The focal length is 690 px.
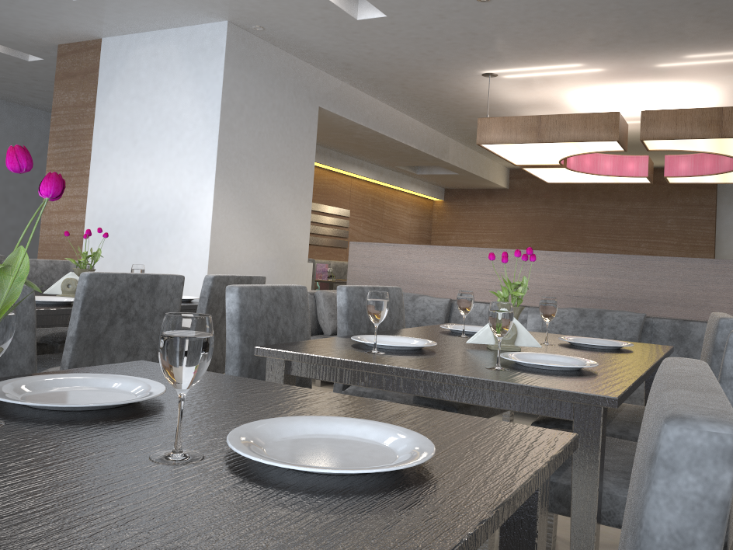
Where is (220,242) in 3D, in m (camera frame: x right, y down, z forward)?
(-1.04, -0.23, 4.91)

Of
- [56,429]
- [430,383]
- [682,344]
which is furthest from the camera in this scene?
[682,344]

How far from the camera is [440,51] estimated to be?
5.15 metres

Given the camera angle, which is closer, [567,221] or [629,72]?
[629,72]

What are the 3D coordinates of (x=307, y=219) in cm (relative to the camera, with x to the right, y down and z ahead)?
(-51, -48, 585)

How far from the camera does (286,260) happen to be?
564 centimetres

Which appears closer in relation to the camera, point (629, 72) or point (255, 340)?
point (255, 340)

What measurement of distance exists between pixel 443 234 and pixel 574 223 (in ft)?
7.00

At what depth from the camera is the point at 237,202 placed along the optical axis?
504cm

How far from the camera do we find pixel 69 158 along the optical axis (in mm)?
5536

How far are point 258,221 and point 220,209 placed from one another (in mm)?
456

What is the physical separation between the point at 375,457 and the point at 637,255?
13.5 ft

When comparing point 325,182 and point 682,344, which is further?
point 325,182

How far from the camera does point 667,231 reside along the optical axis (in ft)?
31.9

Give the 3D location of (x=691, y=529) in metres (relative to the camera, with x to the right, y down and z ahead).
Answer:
(0.18, 0.14, 0.38)

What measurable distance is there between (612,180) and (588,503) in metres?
6.64

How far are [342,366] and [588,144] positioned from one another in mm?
4514

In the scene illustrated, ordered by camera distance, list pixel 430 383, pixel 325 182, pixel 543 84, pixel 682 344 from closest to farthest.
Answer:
pixel 430 383, pixel 682 344, pixel 543 84, pixel 325 182

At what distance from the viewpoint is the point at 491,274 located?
490cm

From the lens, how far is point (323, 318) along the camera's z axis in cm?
467

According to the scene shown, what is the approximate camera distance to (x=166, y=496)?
581 millimetres

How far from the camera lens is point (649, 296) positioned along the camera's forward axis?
173 inches

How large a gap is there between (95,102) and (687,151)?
4.73 metres
